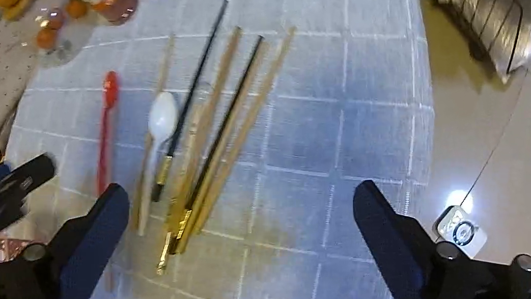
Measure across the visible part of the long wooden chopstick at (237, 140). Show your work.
Actual span: about 23.7 cm
Edges: (193, 230), (294, 27)
Span in pixels = sqrt((294 - 193)^2 + (230 - 27)^2) = 227 px
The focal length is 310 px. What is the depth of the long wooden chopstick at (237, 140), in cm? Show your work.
Distance from the camera = focal length * actual span / span in pixels = 310 * 23.7 / 227 = 32.4 cm
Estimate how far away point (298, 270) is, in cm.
25.1
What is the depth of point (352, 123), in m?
0.280
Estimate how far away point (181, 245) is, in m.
0.290
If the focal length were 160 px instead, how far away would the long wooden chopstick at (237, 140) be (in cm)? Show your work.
Distance from the camera = focal length * actual span / span in pixels = 160 * 23.7 / 227 = 16.7 cm
